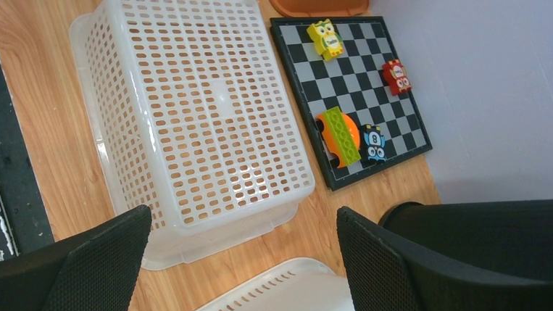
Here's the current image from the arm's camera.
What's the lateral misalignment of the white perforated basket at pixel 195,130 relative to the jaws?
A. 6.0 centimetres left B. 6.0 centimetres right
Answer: A
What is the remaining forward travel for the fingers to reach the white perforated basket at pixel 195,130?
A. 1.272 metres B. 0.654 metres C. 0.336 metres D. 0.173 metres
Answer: D
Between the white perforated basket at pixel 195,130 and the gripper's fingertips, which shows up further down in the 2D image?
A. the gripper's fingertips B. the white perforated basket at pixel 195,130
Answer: A
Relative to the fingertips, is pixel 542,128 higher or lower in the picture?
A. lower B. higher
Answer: B
